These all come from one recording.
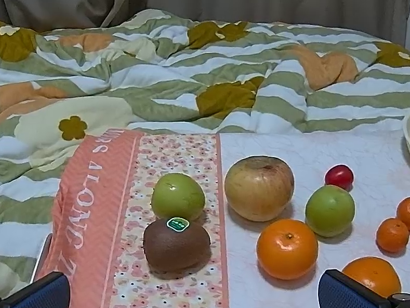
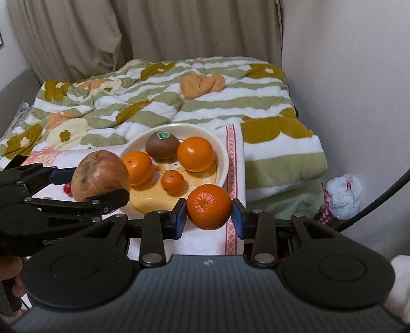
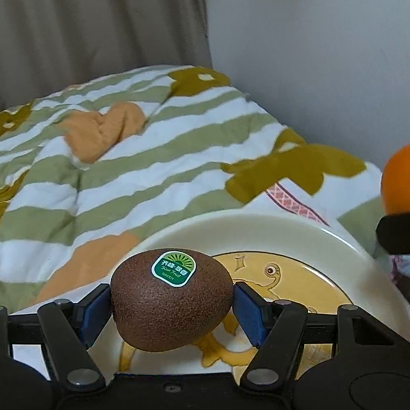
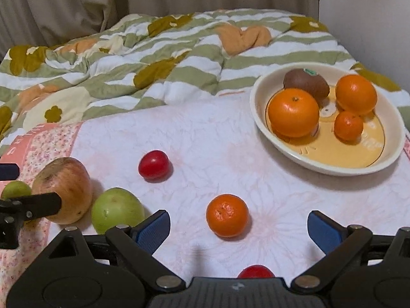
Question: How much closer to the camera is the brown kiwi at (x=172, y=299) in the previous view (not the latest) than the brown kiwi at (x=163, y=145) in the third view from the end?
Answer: 7.7 in.

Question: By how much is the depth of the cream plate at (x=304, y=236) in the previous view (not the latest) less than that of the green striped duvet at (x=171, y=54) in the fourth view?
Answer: 22.4 in.

